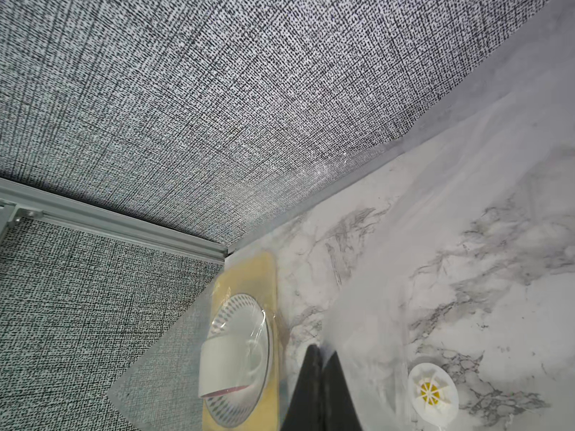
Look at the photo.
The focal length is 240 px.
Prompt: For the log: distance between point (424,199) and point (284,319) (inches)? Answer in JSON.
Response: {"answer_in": 11.6}

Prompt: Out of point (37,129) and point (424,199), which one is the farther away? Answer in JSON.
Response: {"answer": "point (37,129)"}

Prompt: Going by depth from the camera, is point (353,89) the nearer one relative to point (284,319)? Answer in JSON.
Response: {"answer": true}

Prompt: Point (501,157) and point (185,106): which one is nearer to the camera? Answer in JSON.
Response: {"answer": "point (501,157)"}

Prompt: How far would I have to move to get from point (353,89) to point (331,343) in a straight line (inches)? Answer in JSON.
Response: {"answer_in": 13.6}

